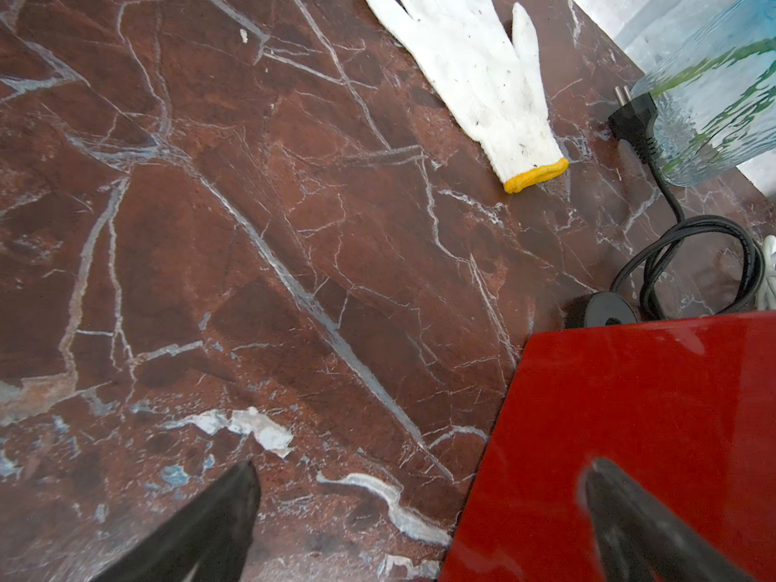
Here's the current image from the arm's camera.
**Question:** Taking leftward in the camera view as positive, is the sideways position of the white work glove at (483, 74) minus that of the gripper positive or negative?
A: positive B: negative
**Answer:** B

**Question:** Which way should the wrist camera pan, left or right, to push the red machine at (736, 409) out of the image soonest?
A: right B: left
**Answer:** B

